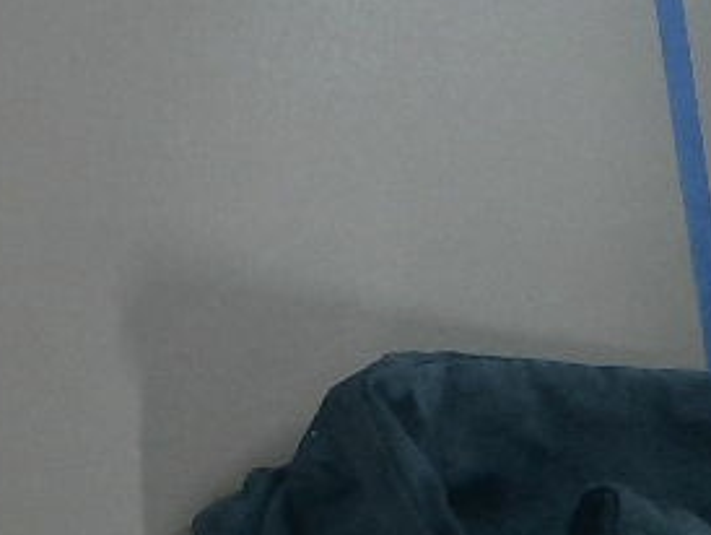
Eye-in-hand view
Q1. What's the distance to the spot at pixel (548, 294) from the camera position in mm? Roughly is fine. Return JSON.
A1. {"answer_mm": 335}

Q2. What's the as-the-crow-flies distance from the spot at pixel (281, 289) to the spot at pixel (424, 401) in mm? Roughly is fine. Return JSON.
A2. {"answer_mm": 45}

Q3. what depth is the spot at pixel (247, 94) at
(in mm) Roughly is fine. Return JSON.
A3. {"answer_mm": 309}

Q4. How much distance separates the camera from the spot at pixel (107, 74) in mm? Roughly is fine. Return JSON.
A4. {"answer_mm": 296}

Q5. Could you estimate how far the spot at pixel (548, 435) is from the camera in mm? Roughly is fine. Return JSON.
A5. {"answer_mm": 320}

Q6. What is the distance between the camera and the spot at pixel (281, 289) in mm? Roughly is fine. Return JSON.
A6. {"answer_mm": 305}

